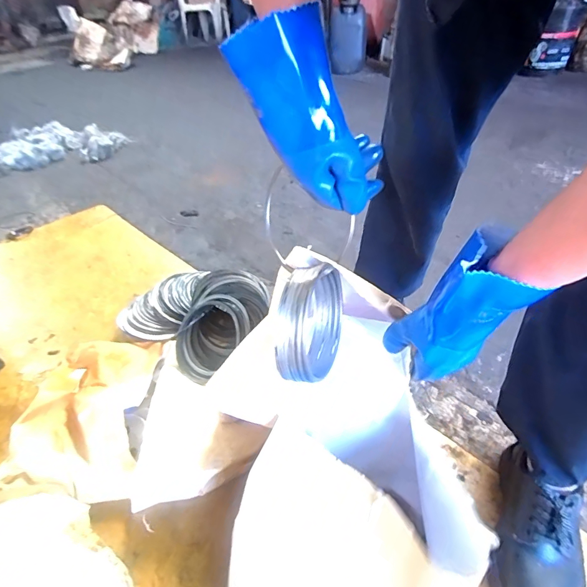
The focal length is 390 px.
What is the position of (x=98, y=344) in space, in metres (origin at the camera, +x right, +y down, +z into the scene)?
(-0.460, 0.120, 0.909)

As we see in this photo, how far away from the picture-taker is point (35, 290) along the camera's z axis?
113.0 centimetres

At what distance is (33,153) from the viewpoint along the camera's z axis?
1.761 metres

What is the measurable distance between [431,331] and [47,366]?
0.882 metres

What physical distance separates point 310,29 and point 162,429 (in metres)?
0.628

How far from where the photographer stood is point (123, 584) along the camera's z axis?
53.4cm

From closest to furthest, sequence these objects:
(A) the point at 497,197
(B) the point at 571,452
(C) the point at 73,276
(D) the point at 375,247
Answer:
(B) the point at 571,452, (D) the point at 375,247, (C) the point at 73,276, (A) the point at 497,197

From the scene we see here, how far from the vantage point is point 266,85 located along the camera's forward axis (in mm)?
349

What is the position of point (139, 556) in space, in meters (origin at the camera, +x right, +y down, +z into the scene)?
(-0.236, 0.403, 0.590)

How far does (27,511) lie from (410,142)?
782mm

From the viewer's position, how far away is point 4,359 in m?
0.918

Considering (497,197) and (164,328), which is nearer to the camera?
(164,328)

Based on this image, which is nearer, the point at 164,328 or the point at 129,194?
the point at 164,328

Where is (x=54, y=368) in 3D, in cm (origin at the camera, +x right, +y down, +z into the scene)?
(-55.0, 17.3, 88.6)

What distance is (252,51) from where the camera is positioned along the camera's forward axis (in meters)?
0.332

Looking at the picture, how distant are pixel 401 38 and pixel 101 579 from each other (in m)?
0.842

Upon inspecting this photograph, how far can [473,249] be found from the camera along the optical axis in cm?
36.8

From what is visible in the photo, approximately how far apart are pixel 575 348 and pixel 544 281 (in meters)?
0.163

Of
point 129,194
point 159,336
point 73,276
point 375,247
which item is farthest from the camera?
point 129,194

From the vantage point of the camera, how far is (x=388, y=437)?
2.007ft

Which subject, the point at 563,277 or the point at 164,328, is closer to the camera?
the point at 563,277

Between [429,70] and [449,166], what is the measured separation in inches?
5.90

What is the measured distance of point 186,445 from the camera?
64.6cm
